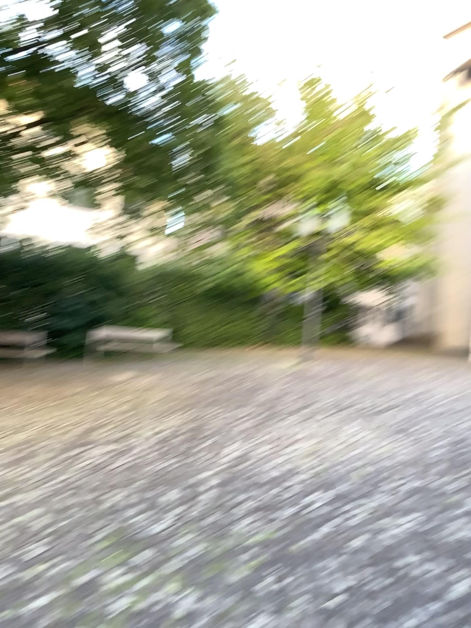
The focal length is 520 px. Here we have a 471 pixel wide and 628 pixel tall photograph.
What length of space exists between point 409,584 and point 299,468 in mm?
1797

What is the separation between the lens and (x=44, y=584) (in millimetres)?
2471

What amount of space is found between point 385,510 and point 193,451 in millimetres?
1879

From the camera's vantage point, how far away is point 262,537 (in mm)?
2980

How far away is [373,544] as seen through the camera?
291cm

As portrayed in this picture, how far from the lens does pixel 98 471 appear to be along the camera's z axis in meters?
4.13

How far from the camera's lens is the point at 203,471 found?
4176 millimetres

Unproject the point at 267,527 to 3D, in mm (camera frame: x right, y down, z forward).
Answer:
(196, 1317, 3113)

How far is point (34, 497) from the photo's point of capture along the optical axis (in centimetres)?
355

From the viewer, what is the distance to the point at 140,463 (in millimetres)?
4336

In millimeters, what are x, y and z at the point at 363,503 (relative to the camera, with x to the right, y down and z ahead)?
(873, 1330, 3539)

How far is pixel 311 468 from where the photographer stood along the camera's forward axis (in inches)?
168

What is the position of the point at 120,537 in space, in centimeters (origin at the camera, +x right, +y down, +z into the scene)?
(-65, 131, 297)

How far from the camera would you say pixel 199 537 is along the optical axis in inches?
117
